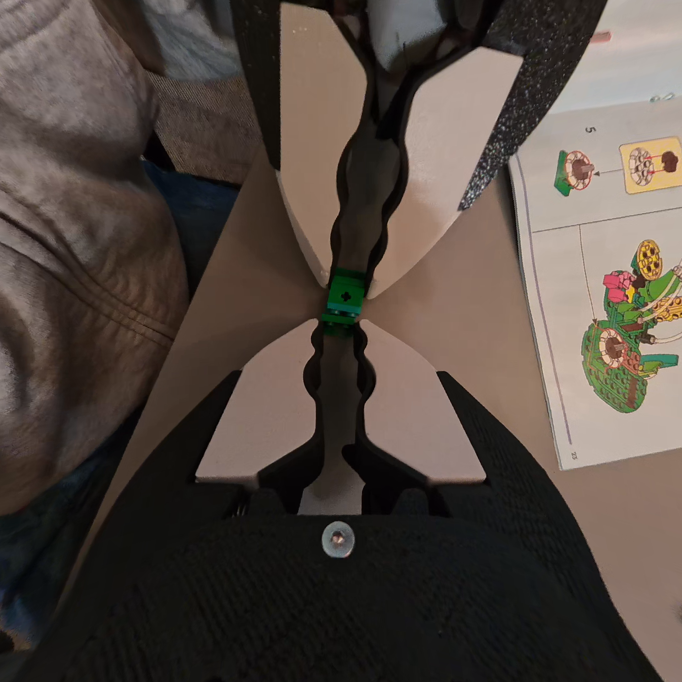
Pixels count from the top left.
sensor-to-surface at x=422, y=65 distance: 8.7 cm
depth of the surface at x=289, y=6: 7.5 cm
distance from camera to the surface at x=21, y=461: 15.1 cm
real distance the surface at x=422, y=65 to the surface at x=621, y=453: 19.7 cm
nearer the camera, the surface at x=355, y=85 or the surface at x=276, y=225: The surface at x=355, y=85
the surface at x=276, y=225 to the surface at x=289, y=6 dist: 8.1 cm
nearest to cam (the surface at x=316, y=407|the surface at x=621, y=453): The surface at x=316, y=407
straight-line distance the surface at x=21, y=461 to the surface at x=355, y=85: 23.1 cm
